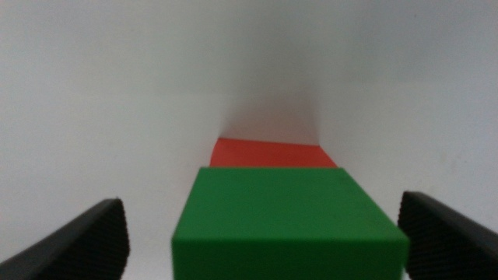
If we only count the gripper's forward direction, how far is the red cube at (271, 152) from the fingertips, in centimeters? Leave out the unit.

4.5

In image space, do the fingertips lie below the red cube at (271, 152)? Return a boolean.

true

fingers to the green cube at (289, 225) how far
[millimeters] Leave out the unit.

41

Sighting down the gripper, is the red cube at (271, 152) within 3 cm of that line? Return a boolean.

true

